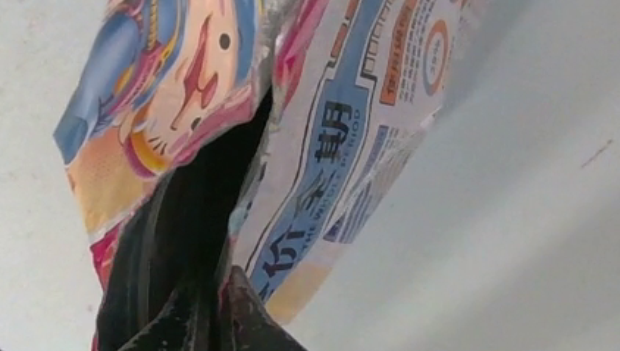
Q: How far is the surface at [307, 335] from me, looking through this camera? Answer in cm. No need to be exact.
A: 45 cm.
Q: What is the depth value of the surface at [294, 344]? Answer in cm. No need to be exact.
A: 9 cm.
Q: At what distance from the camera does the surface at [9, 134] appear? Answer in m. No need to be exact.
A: 0.39 m.
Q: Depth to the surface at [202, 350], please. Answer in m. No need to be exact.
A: 0.09 m.
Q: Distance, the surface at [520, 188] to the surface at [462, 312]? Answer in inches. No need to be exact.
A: 4 in.
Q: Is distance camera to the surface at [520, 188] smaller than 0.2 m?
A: No.
